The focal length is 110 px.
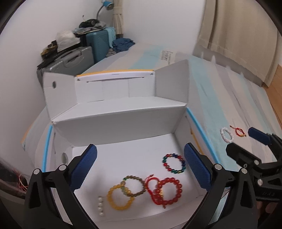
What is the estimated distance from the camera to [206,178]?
0.200ft

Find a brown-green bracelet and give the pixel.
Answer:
(135, 186)

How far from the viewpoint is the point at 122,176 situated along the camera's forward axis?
23.7 cm

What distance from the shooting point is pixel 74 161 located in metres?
0.074

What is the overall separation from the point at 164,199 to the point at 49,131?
30.7cm

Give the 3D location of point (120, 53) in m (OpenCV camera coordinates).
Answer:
(-0.183, -0.578, 0.883)

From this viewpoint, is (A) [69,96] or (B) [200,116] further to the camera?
(B) [200,116]

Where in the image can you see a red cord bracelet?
(152, 188)

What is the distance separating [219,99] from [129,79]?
0.517m

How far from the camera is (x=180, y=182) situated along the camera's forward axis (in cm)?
22.9

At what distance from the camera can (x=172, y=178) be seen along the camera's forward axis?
0.766 ft

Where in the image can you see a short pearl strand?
(100, 206)

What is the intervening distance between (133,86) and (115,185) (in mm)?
366

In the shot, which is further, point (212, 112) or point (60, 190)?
point (212, 112)

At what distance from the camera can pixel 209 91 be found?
1.805 ft

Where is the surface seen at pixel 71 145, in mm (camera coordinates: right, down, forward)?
(-202, 90, 267)

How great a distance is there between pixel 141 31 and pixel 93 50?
1.909 feet

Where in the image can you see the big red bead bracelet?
[168,191]

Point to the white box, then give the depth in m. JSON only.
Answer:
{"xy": [123, 112], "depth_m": 0.226}

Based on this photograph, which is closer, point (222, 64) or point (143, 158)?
point (143, 158)

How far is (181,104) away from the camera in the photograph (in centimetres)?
25.5

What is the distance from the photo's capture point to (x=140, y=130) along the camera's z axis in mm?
284

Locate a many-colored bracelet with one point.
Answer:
[174,164]
